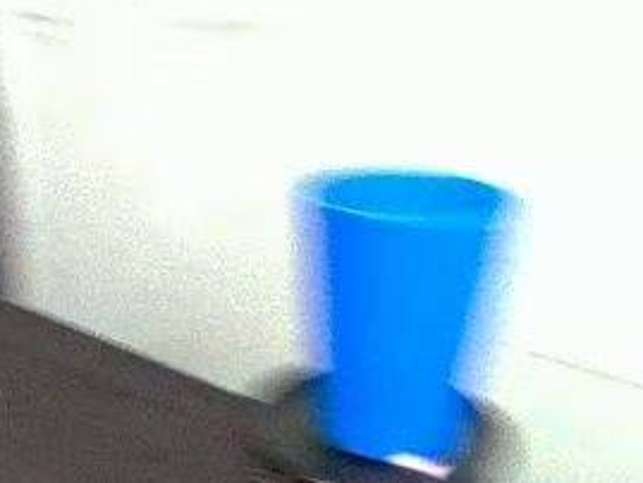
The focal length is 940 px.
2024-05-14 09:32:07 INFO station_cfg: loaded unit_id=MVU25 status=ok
Tell me the distance from the camera to point column 620, row 178.

66.3 cm

Determine whether the blue cup seen at column 402, row 312 is located at a distance greater than 20 cm from the camera. (Y/N)

Y

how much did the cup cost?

Can't tell the price from a photo.

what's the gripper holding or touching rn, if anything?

Can't tell, too blurry around the base

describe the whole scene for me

A bright blue cup, open at the top, sits in a blurry, overexposed view with a dark rounded shape around its base. Behind it is a mostly white area, and a dark brownish surface fills the lower left. There's a small pale patch near the bottom of the cup.

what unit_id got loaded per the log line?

The loaded unit_id is MVU25.

Which of the two, point column 376, row 185 or point column 405, row 304, is further from the camera?

point column 376, row 185

